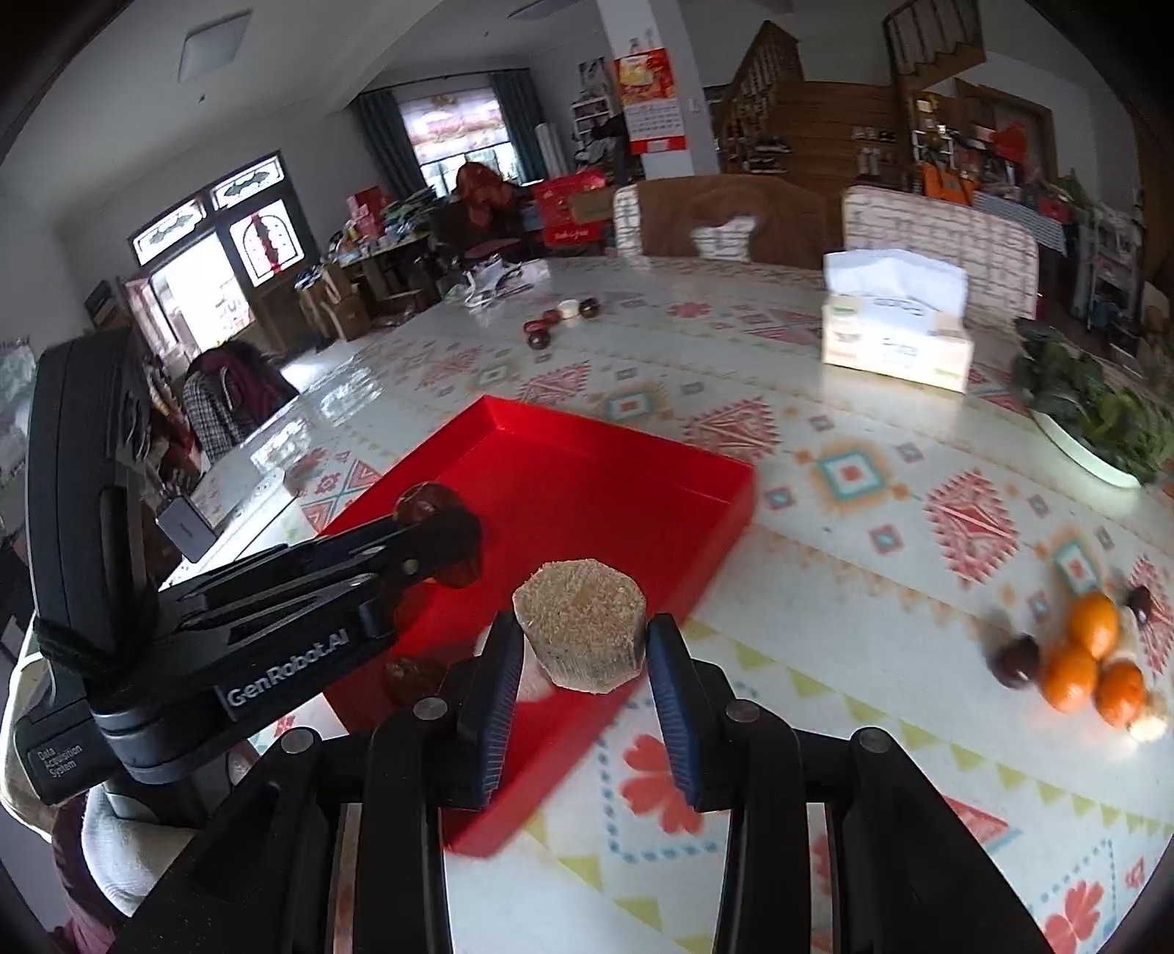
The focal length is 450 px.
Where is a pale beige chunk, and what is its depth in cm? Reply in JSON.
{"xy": [580, 614], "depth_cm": 11.1}
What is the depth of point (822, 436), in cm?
28.5
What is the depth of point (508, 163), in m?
4.925
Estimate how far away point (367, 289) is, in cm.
368.8
